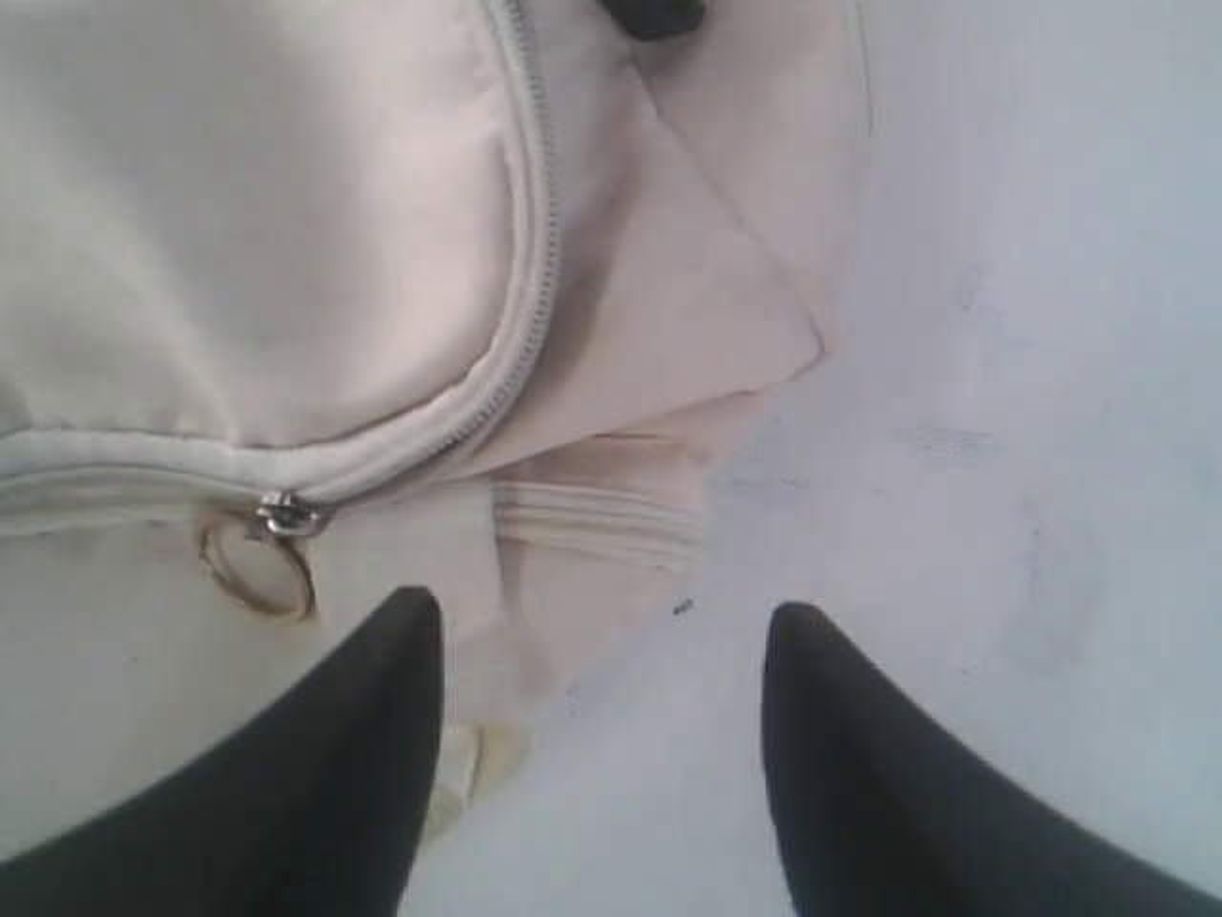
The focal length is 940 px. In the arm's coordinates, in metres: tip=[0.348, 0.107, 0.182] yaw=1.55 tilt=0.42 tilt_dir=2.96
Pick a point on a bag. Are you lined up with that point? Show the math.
Bag: at (409, 291)
Going straight down, the gripper lands at: (572, 594)
Error right in the picture ~ -0.031 m
Error up in the picture ~ 0.055 m
Picture right, in the arm's axes = (cos(yaw), sin(yaw)) = (cos(1.55), sin(1.55)) = (0.021, 1.000)
Picture up, in the arm's axes = (-sin(yaw), cos(yaw)) = (-1.000, 0.021)
Move = error right * picture right + error up * picture up = -0.031 * (0.021, 1.000) + 0.055 * (-1.000, 0.021) = (-0.056, -0.030) m
New position = tip + move = (0.348, 0.107) + (-0.056, -0.030) = (0.292, 0.077) m
Distance to move = sqrt((-0.056)**2 + (-0.030)**2) = 0.064 m
Lined up (within 0.02 m)? 0.064 >= 0.02, so no
